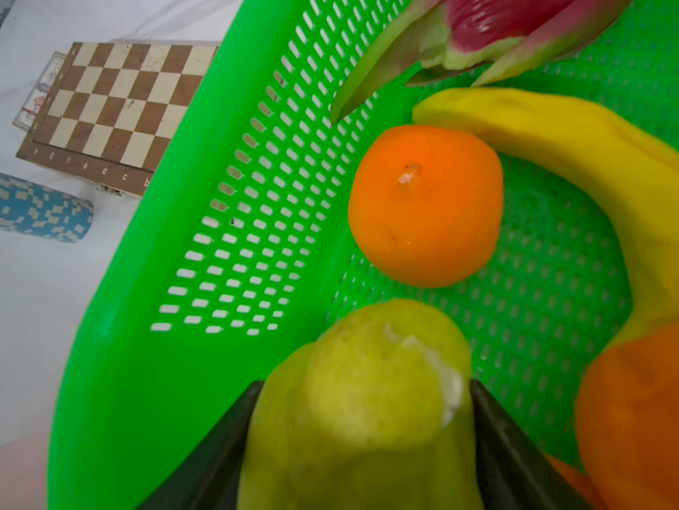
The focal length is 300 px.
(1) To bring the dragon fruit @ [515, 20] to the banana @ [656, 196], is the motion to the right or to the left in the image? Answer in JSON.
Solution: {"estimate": "right"}
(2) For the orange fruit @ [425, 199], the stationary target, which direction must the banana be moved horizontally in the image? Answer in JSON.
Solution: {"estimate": "left"}
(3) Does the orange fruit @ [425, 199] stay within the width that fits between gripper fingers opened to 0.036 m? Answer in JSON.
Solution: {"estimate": false}
